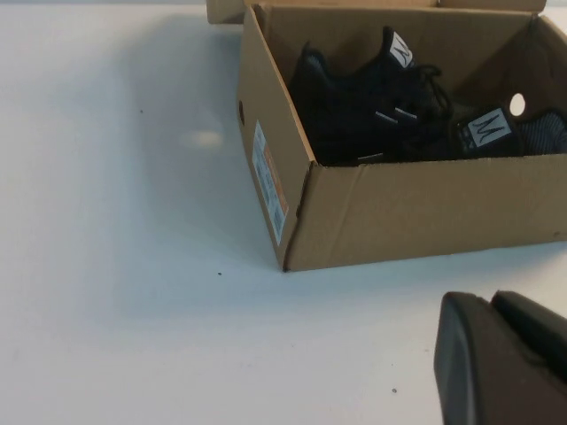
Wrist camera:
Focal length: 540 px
Question: Report the depth value at point (300, 361). (in inches) Number only.
Answer: 15.8

Question: Does the camera see point (52, 310) from a shorter distance than point (49, 104)? True or false?
Answer: true

Question: Can you tell how far point (399, 344) is from the camera in inches? Number only.
Answer: 16.6

Question: Point (485, 19) is how far from the camera in inches? Number only.
Answer: 21.7

Question: Is point (285, 367) out past 30 inches from the camera? True or false?
Answer: false

Question: From this vantage point, how far off is point (261, 271) in inches? Number only.
Answer: 17.7

Question: How far apart are point (300, 361) and point (399, 344) in real space, point to point in inches? Number only.
Answer: 3.2

